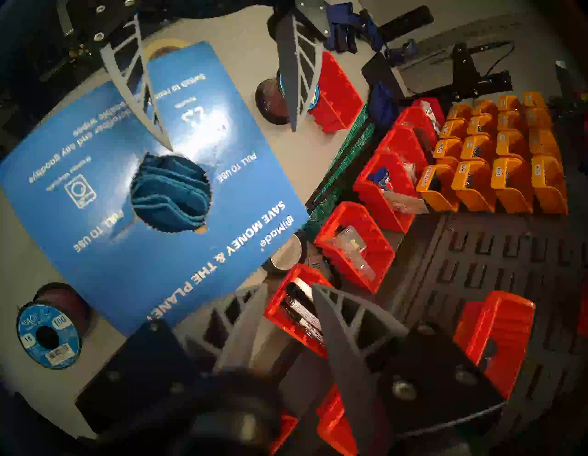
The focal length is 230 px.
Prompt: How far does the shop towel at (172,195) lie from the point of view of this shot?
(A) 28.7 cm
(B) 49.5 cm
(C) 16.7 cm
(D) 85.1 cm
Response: C

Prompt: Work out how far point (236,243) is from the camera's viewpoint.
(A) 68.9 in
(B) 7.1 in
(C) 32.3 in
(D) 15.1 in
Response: B

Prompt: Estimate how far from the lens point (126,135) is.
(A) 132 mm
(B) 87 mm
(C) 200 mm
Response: A

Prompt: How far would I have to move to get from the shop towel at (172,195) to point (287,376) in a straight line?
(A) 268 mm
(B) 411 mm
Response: B

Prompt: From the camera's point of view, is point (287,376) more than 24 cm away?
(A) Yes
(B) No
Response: A

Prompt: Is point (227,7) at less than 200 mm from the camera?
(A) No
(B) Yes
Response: B

